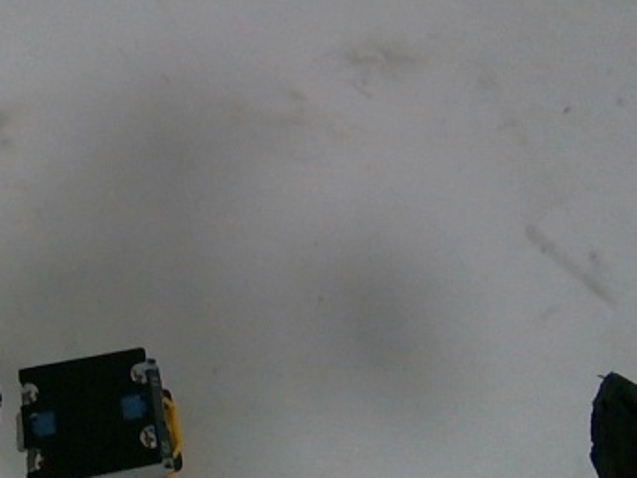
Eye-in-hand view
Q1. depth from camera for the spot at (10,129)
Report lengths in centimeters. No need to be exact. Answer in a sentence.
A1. The spot at (10,129) appears at a camera distance of 29 cm.

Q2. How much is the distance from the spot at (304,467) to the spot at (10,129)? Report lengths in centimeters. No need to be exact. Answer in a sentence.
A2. In the real scene, the spot at (304,467) and the spot at (10,129) are separated by 18 cm, point to point.

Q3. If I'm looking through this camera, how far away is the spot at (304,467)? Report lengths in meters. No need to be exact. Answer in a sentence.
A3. The spot at (304,467) sits 0.25 m from the camera.

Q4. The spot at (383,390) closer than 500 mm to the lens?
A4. yes

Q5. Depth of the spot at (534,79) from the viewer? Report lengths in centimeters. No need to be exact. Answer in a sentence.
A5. The range from the camera to the spot at (534,79) is 34 cm.

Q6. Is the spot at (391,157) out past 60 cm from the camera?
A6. no

